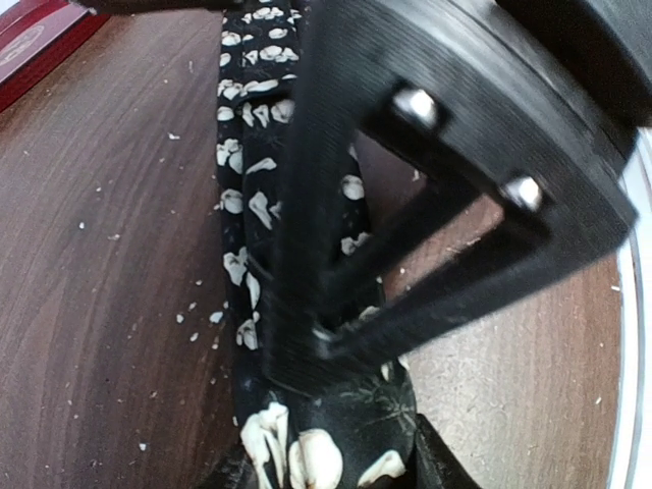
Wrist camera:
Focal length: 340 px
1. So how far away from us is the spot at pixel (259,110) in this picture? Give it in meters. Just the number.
0.157
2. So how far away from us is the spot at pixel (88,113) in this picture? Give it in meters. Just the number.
0.171
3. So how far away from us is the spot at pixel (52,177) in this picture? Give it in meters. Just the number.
0.151
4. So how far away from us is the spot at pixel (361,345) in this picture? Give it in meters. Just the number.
0.067
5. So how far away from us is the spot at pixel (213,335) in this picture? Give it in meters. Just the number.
0.123
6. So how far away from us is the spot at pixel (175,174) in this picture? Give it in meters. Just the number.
0.151
